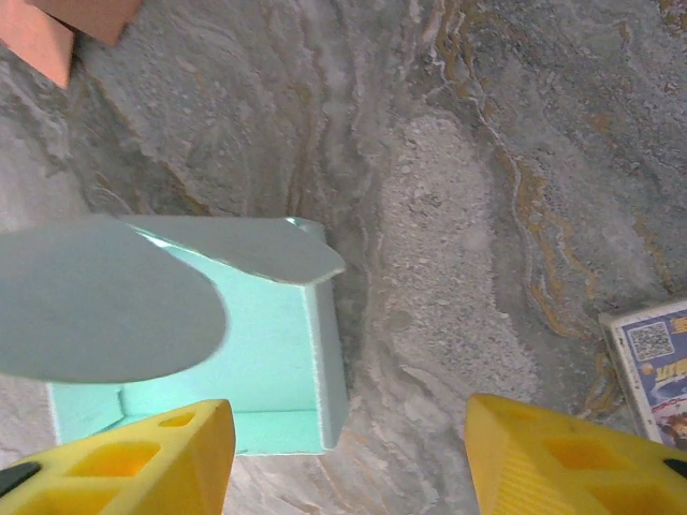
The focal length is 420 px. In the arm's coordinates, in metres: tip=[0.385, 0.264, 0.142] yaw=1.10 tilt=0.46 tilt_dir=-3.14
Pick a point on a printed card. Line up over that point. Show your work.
Printed card: pixel (655, 370)
Where the gripper would land: (401, 318)
Offset right in the picture: about 0.106 m
Offset up in the picture: about -0.017 m
Picture right, in the arm's axes = (cos(yaw), sin(yaw)) = (cos(1.10), sin(1.10)) = (0.454, 0.891)
Picture up, in the arm's axes = (-sin(yaw), cos(yaw)) = (-0.891, 0.454)
Move = offset right * picture right + offset up * picture up = 0.106 * (0.454, 0.891) + (-0.017) * (-0.891, 0.454) = (0.063, 0.087) m
Goal = tip + move = (0.385, 0.264) + (0.063, 0.087) = (0.448, 0.351) m
Length of the move = sqrt(0.063^2 + 0.087^2) = 0.107 m
Lined up to begin with (within 0.02 m)? 0.107 >= 0.02, so no
